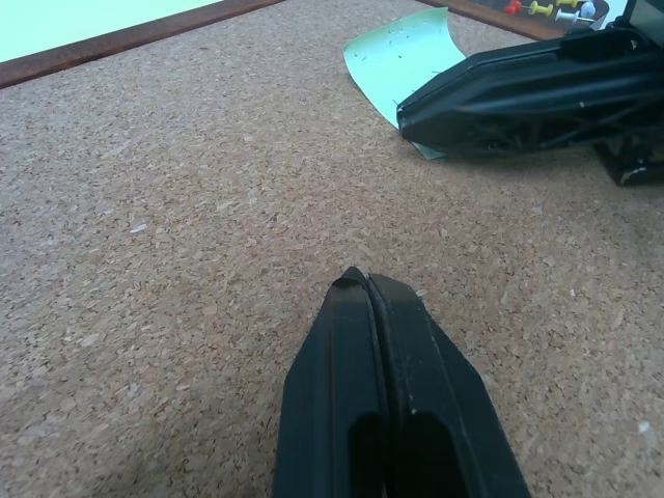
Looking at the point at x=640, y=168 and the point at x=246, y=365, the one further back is the point at x=640, y=168.
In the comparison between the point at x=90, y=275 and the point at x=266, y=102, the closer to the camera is the point at x=90, y=275.
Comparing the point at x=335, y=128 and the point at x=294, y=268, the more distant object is the point at x=335, y=128.
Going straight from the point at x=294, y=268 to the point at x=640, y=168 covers 0.119 meters.
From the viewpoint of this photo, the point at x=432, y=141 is 0.137 meters away.
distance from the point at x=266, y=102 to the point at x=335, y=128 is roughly 0.033 meters
